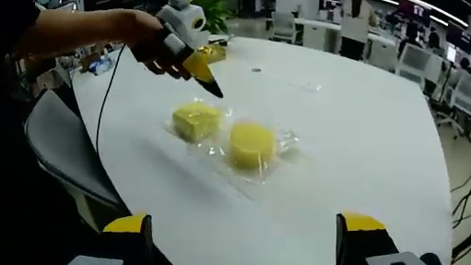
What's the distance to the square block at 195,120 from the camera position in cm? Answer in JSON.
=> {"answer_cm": 37.7}
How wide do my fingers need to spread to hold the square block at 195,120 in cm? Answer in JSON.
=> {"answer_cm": 10.3}
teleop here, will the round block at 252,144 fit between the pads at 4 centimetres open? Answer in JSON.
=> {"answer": false}
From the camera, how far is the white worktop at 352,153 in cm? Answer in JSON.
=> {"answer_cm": 34.4}
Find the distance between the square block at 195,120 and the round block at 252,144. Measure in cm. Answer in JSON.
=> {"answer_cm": 13.0}
